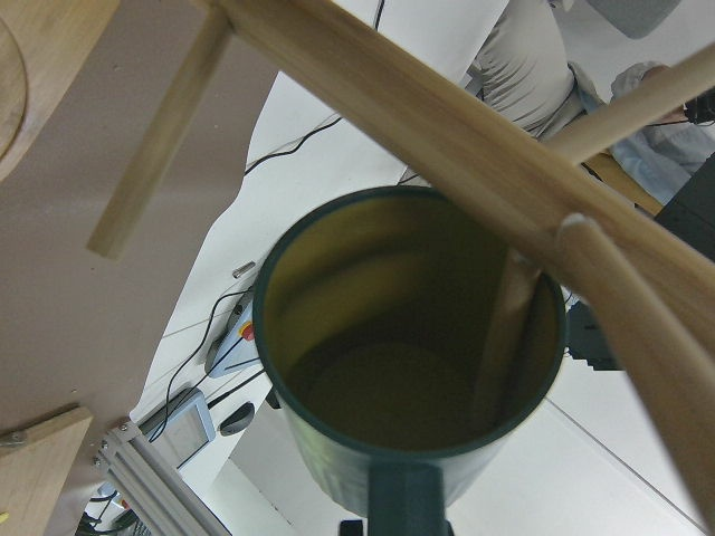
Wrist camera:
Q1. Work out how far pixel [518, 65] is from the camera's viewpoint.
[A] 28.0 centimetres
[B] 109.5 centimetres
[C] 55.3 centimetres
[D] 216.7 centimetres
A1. B

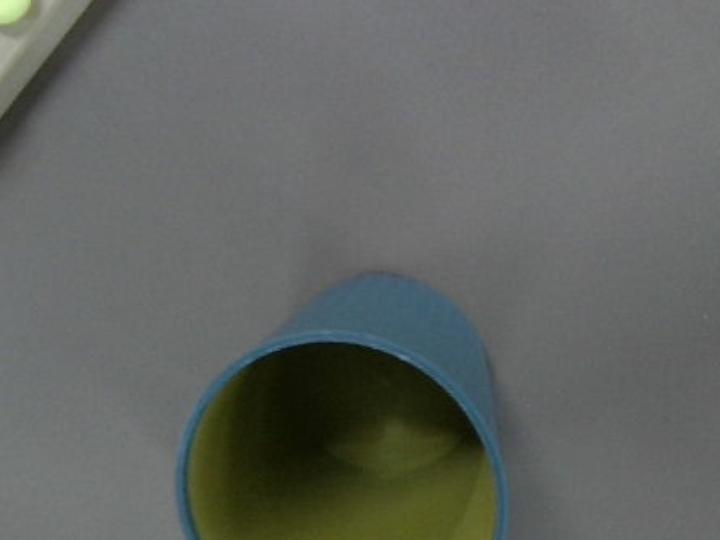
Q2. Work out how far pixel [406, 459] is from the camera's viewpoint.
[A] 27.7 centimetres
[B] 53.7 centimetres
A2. A

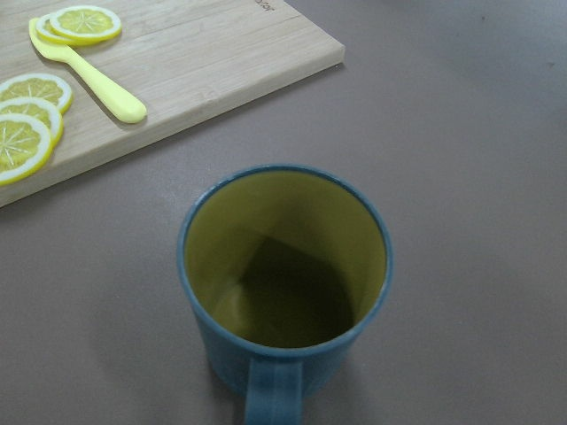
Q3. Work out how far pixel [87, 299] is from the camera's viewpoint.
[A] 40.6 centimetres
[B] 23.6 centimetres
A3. B

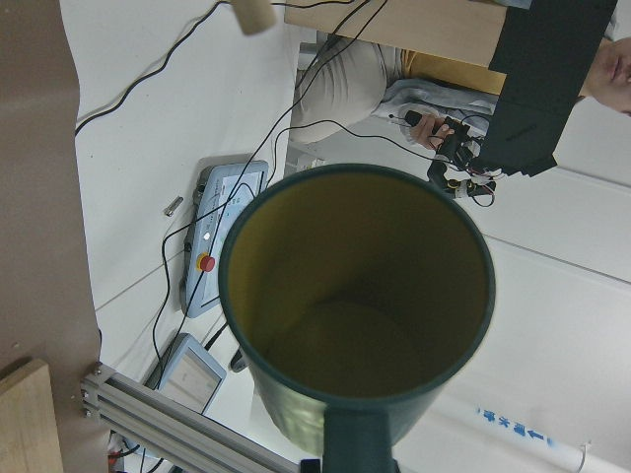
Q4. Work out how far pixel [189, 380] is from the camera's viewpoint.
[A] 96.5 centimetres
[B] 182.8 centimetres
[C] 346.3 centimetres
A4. A

